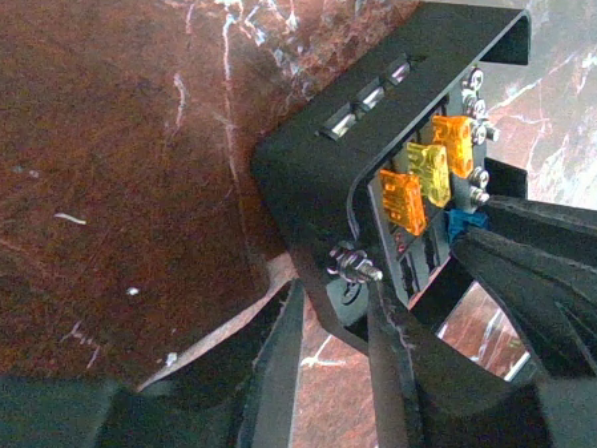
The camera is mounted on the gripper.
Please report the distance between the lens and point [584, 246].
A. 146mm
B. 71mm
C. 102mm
A
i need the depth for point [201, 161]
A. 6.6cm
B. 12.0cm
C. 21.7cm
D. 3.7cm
B
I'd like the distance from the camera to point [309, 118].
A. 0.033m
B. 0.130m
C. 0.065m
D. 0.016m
B
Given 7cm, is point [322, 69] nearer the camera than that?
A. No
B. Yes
A
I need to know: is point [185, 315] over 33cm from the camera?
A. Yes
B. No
B
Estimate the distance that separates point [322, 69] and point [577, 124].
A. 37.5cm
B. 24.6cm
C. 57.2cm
B
